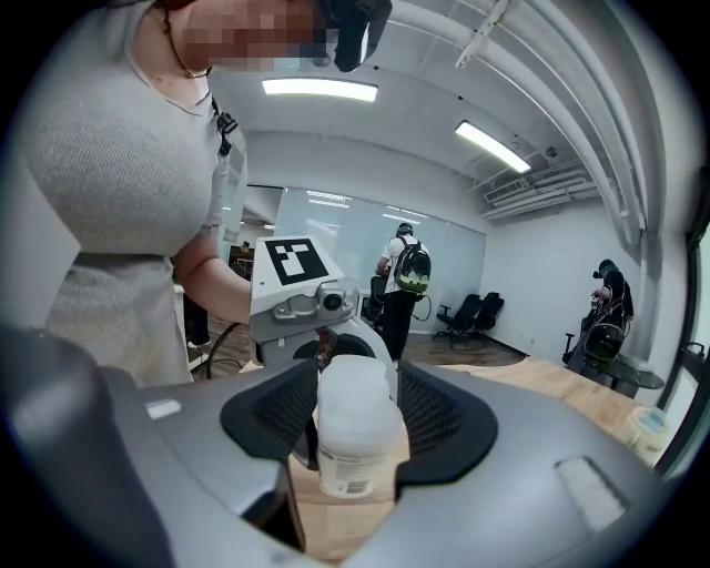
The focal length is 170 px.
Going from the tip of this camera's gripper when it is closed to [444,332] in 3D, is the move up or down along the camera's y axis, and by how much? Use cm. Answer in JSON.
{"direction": "down", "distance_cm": 101.1}

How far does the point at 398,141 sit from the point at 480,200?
7.255 feet

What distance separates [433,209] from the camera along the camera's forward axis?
3.003 m

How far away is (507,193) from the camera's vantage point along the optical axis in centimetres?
228.1

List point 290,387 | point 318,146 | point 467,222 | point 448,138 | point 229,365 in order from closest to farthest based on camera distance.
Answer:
point 290,387
point 229,365
point 448,138
point 318,146
point 467,222

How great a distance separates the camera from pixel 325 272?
0.529 feet

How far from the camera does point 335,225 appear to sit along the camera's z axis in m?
2.907

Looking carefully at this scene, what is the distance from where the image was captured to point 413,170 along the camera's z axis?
2.857 metres

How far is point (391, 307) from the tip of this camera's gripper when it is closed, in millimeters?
1664

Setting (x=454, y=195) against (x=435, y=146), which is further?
(x=454, y=195)

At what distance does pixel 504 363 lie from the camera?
6.525 feet

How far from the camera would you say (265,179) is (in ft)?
8.622

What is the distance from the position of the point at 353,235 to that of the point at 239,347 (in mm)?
2429

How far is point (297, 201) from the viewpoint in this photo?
9.136ft

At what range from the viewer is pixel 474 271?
3.277m

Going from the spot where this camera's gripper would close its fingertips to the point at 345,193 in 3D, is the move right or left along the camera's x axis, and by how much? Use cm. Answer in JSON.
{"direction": "left", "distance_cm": 24.7}

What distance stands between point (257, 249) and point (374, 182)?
324.6 centimetres

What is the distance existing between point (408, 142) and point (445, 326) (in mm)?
3657

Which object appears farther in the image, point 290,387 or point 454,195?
point 454,195

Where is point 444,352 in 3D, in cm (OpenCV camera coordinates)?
(135.1, 116.8, 239.7)

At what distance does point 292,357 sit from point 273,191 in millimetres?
3606

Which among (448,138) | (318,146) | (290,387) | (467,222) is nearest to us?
(290,387)

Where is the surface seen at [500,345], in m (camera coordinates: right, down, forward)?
(2.832, 1.333, 2.654)

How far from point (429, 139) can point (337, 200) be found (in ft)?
6.304

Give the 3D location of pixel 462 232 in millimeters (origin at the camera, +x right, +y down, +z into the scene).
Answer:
(2149, -985, 3148)

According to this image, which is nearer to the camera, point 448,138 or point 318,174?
point 448,138

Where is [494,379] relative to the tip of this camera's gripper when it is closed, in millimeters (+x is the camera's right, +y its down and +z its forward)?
(499, 316, 355)
